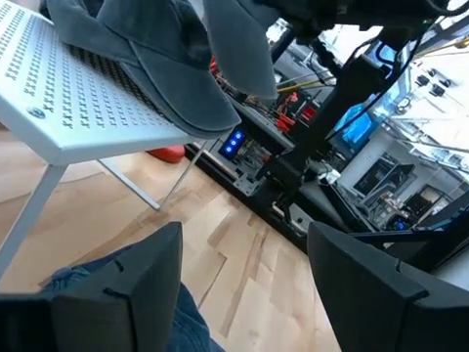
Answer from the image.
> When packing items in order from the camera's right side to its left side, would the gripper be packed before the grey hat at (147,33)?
yes
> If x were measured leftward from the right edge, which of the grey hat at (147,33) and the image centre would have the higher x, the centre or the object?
the object
